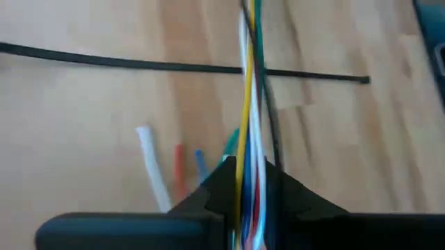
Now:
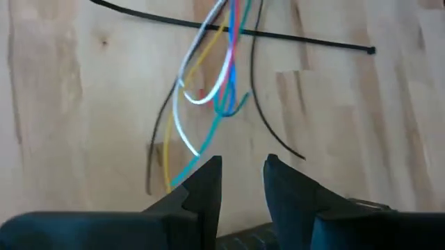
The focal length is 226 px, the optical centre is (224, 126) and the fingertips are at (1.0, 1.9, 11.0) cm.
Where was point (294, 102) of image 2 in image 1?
[298, 139]
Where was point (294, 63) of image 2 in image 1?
[295, 98]
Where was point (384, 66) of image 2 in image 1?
[380, 97]
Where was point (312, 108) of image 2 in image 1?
[317, 145]
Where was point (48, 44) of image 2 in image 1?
out of view
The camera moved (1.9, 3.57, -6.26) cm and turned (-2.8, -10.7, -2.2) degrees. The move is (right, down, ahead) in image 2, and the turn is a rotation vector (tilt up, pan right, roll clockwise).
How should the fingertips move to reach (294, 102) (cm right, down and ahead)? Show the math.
Match in image 1: (298, 139)
Lens distortion: small
Corrected for the turn = (298, 139) rotated by (2.8, 10.7, 2.2) degrees = (348, 132)
Shift in x = 348 - 294 = 54 px
Pixels from centre = 348 - 224 = 124 px
Depth = (focal length * move right - pixels from centre * move ahead) / shift = (226 * 1.9 - 124 * (-6.26)) / 54 = (429.4 - (-776.24)) / 54 = 1205.64 / 54 = 22.3 cm
Right of the camera = (x - centre x) * depth / focal length = (294 - 224) * 22.3 / 226 = 6.9 cm
Down from the camera = (y - centre y) * depth / focal length = (102 - 126) * 22.3 / 226 = -2.4 cm
Offset = (right, down, depth) - fingertips = (6.9, -2.4, 22.3) - (1.0, 1.9, 11.0) = (5.9, -4.3, 11.3) cm
Between the fingers? no
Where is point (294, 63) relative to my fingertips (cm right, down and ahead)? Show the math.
Match in image 1: (295, 98)
Lens distortion: small
Corrected for the turn = (295, 98) rotated by (2.8, 10.7, 2.2) degrees = (347, 88)
Shift in x = 347 - 294 = 53 px
Pixels from centre = 347 - 224 = 123 px
Depth = (focal length * move right - pixels from centre * move ahead) / shift = (226 * 1.9 - 123 * (-6.26)) / 53 = (429.4 - (-769.98)) / 53 = 1199.38 / 53 = 22.6 cm
Right of the camera = (x - centre x) * depth / focal length = (294 - 224) * 22.6 / 226 = 7.0 cm
Down from the camera = (y - centre y) * depth / focal length = (63 - 126) * 22.6 / 226 = -6.3 cm
Offset = (right, down, depth) - fingertips = (7.0, -6.3, 22.6) - (1.0, 1.9, 11.0) = (6.0, -8.2, 11.6) cm
Between the fingers? no
